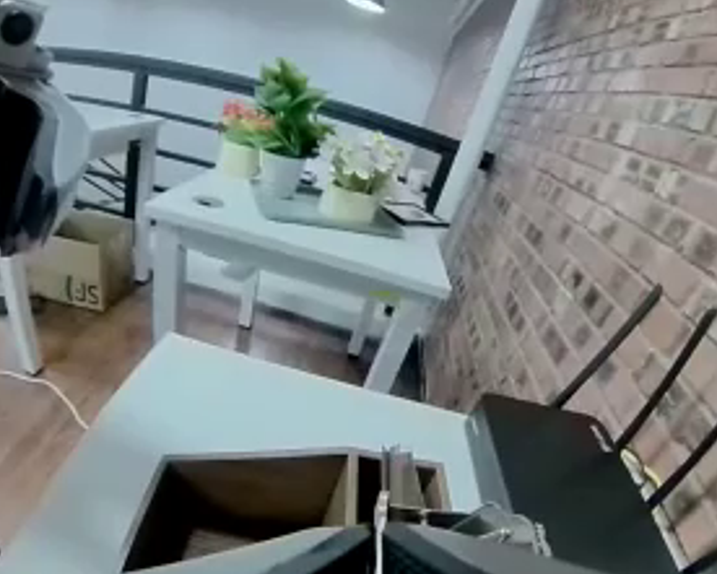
How much distance separates the camera from the spot at pixel (x=596, y=84)? No need to be exact.
33 inches

which one is more distant the container at (x=240, y=497) or the spot at pixel (x=89, y=341)
Answer "can't see it" if you can't see it.
the spot at pixel (x=89, y=341)

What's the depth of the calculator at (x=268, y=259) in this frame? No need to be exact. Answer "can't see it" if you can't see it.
can't see it

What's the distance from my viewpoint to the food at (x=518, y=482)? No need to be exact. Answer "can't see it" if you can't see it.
can't see it

